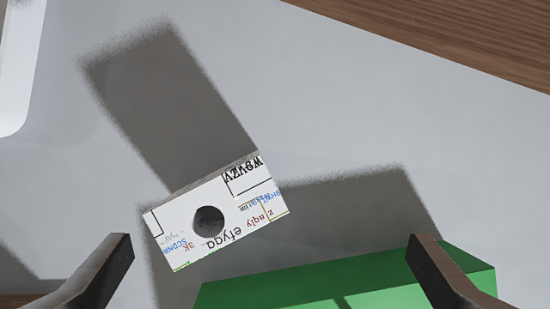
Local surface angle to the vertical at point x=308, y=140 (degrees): 90
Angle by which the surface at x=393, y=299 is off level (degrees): 0
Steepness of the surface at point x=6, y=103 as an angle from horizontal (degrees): 90
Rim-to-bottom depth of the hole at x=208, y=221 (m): 0.030
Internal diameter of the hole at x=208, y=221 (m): 0.016
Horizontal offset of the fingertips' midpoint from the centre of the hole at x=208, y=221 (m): 0.028
